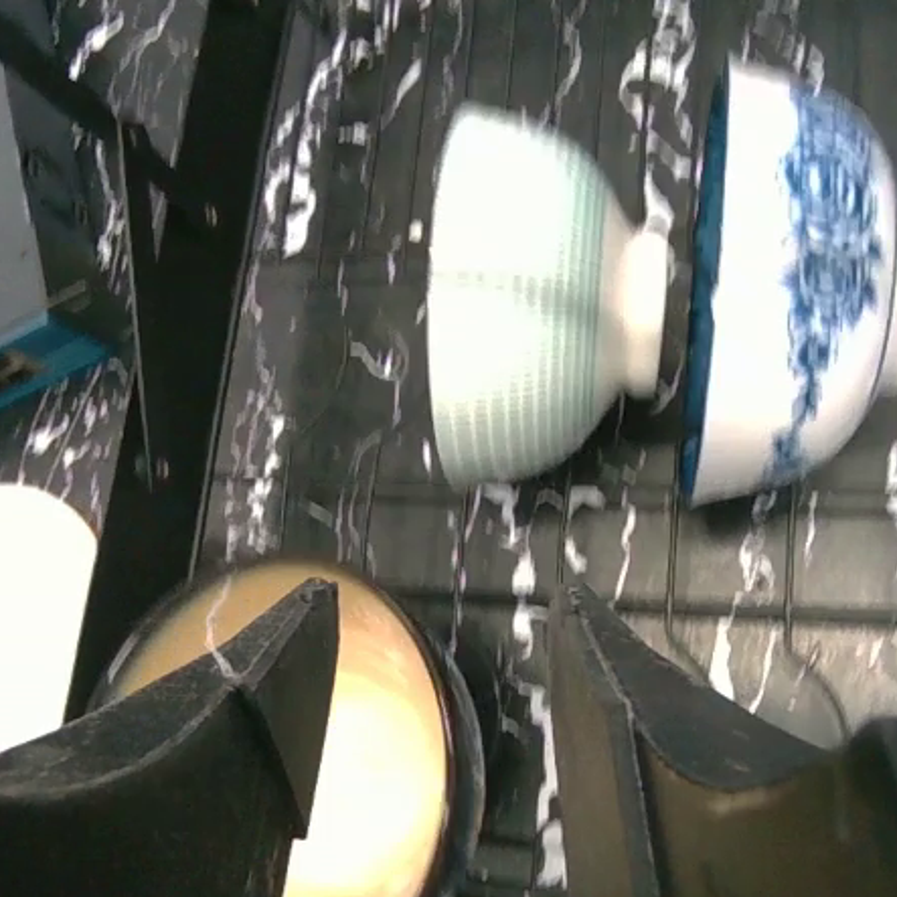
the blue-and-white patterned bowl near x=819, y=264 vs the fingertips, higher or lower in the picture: higher
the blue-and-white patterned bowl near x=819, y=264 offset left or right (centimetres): right 8.2
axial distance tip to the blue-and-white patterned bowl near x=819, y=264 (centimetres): 7.8
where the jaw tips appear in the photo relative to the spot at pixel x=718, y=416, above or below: below
